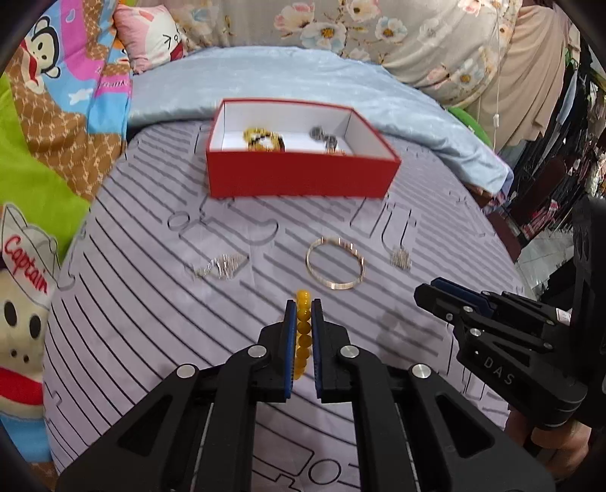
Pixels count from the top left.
The camera is separated from the point at (305, 121) by 37.0 cm.
distance from the point at (161, 358) to the point at (181, 131) is roughly 36.8 cm
The point at (161, 358) lies at roughly 14.7 cm from the camera.
The additional distance from the camera to the point at (233, 110), beyond the point at (144, 232), is 11.7 cm.
The range from the camera to the point at (457, 147) is 50.4 cm.
As the crow flies, the point at (270, 379) to the point at (144, 232) is 22.4 cm.
Seen from the camera, the point at (181, 131) lies at a depth of 33.9 cm.
The distance between the lens and the point at (270, 379) is 6.3 cm.
